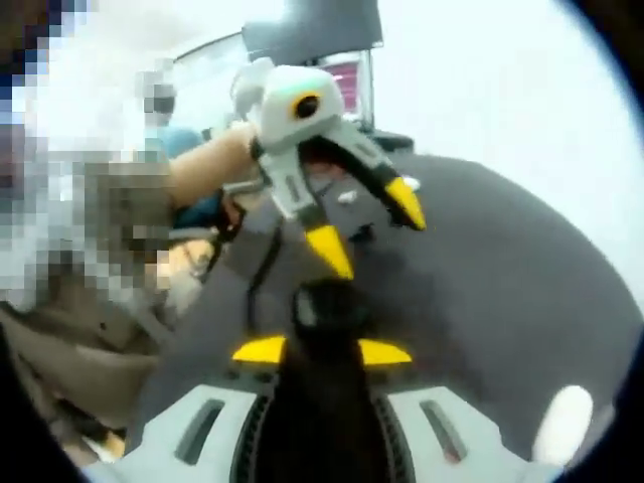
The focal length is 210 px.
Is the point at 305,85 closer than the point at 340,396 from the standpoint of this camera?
No

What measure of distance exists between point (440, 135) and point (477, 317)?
1.077 m

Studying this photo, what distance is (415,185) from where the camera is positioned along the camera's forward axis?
332 mm

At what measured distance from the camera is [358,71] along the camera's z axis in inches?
22.19

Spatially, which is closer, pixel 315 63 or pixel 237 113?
pixel 237 113

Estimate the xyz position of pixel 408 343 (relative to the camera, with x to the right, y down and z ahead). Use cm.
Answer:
(5.4, 6.5, 11.8)

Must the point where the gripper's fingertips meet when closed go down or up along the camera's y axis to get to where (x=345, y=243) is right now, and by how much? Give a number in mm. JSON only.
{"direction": "up", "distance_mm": 55}

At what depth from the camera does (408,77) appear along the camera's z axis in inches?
39.36

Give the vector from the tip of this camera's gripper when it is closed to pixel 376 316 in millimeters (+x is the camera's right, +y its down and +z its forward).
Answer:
(26, -3, 13)

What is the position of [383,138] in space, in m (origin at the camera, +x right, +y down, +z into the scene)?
(0.395, -0.684, 1.231)

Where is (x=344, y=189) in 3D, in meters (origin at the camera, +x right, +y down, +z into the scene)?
(0.037, -0.094, 0.365)

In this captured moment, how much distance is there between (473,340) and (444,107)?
108.1 cm

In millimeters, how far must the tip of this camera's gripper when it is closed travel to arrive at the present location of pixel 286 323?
40

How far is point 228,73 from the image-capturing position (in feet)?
6.381

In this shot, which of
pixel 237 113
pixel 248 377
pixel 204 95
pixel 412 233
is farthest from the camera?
pixel 204 95

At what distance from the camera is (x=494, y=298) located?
5.25 inches

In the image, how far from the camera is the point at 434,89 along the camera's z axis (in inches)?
30.38

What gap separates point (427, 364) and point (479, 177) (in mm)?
560

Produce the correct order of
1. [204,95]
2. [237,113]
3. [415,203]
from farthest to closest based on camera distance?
[204,95]
[415,203]
[237,113]

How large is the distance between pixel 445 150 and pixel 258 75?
41.53 inches

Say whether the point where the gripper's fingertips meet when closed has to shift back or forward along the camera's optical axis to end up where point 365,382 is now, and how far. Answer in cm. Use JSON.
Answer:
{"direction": "back", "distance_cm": 5.8}

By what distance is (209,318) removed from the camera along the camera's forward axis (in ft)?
0.478

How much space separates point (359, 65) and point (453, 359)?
842mm

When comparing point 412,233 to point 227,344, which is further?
point 412,233

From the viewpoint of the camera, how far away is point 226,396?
51mm

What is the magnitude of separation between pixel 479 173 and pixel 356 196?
0.456m

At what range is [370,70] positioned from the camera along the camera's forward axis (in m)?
1.659
